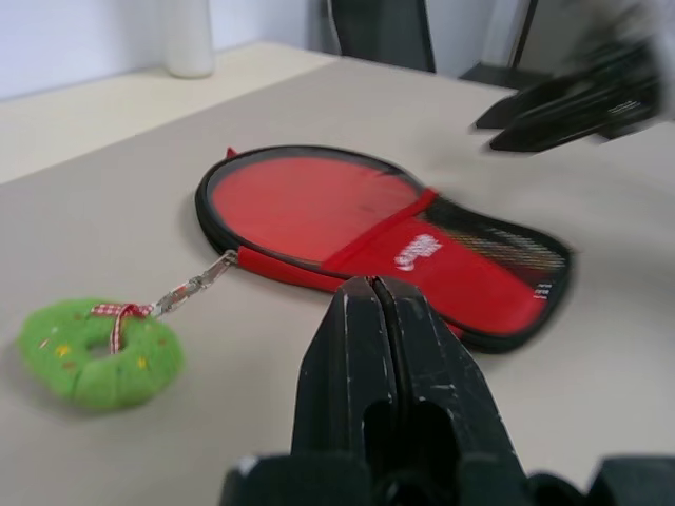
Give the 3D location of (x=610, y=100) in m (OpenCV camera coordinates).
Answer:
(0.155, -0.088, 0.233)

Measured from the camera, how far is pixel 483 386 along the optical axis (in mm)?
63

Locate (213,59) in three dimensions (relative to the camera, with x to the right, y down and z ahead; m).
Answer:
(-0.191, -0.302, 0.637)

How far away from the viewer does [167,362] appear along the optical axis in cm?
18.7

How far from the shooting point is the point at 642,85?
0.225 m

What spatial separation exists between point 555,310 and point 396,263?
0.100 metres

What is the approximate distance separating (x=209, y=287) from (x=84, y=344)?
3.06 inches

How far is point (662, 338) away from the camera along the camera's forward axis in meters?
0.249

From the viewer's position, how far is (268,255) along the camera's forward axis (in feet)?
0.833

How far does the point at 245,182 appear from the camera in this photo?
331 mm

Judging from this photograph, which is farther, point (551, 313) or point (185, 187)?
point (185, 187)

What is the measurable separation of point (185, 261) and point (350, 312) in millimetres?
219

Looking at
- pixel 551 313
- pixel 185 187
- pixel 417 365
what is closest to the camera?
pixel 417 365

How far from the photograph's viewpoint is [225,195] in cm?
31.0

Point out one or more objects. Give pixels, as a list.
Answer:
- green plush ring charm (98,351)

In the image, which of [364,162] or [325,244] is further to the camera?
[364,162]

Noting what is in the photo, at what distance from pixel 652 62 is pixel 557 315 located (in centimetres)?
14.9

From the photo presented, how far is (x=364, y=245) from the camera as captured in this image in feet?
0.896
